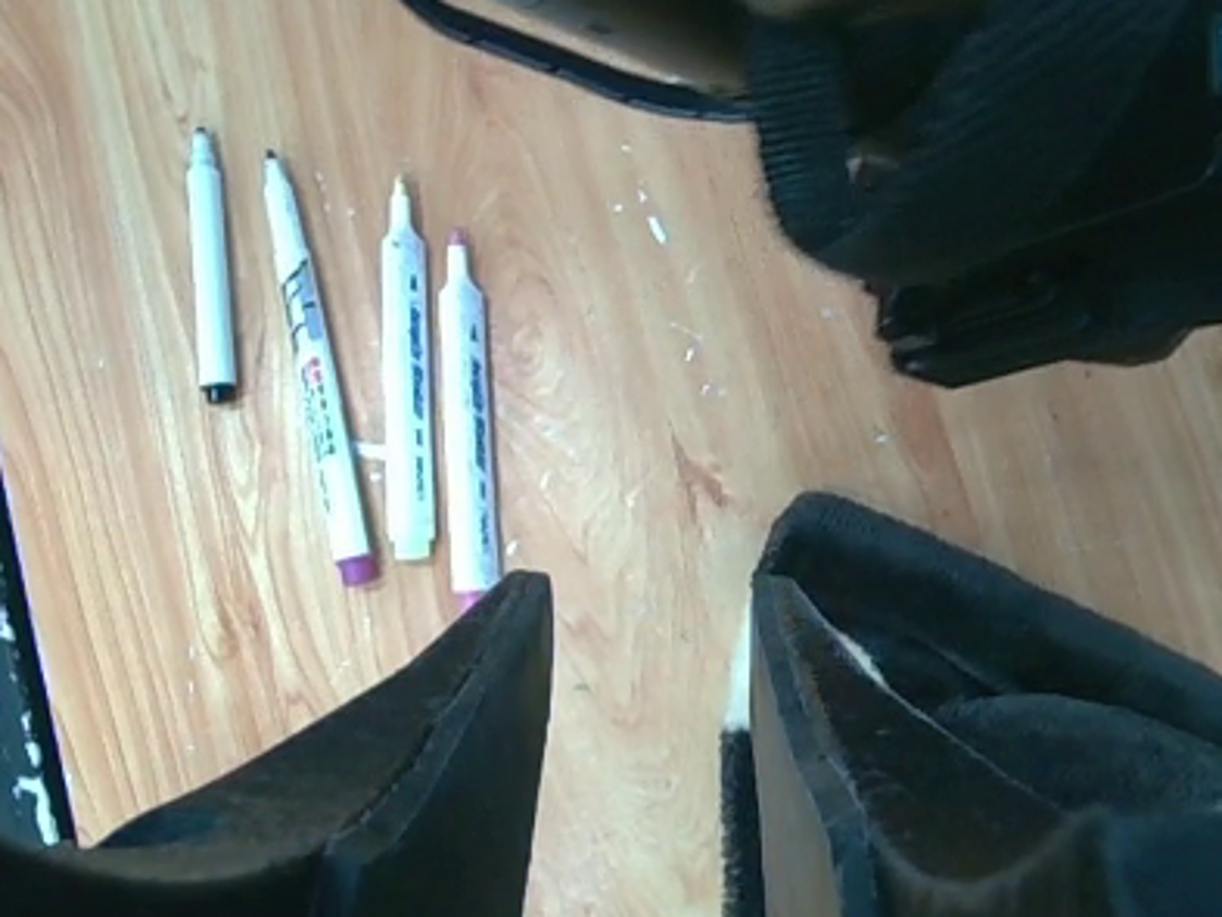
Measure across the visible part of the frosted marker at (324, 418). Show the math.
True size ≈ 13.1 cm
Opposite edges: (270, 153), (358, 582)
Size in the image = √((358 − 270)² + (582 − 153)²) = 438 px
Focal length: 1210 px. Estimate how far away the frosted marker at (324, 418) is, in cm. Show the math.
Depth = focal length × true size / size in the image = 1210 × 13.1 / 438 = 36.2 cm
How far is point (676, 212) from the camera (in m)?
0.351
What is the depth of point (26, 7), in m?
0.380
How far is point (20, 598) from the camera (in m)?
0.359
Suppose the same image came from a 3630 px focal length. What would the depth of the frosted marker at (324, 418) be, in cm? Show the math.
Depth = focal length × true size / size in the image = 3630 × 13.1 / 438 = 108.6 cm
